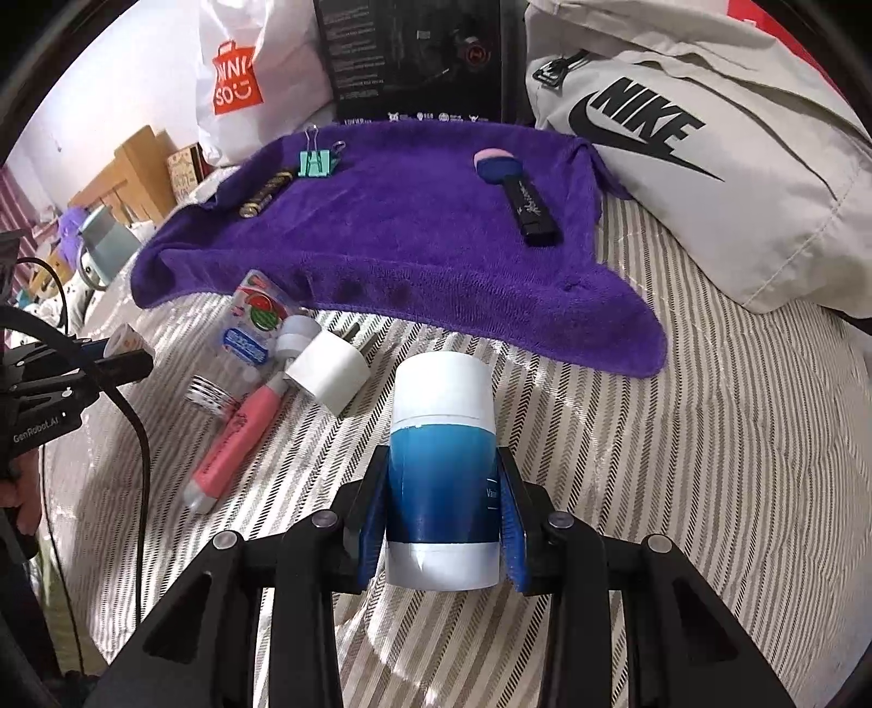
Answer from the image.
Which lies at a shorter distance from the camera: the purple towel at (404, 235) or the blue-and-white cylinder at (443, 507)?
the blue-and-white cylinder
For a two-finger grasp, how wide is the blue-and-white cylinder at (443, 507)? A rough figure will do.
3 cm
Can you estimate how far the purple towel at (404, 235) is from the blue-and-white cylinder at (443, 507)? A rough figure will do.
18 cm
